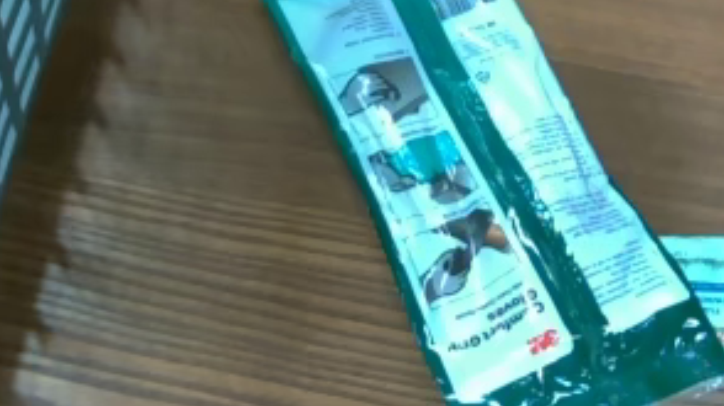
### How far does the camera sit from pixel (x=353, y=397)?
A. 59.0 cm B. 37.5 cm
B

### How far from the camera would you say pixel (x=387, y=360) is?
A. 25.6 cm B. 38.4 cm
B

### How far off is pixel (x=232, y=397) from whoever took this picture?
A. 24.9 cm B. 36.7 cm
B

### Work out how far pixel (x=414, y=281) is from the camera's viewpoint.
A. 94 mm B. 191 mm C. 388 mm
C

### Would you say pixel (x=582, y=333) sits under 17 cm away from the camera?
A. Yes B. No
B

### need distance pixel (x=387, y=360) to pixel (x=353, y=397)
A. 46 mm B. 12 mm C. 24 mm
C

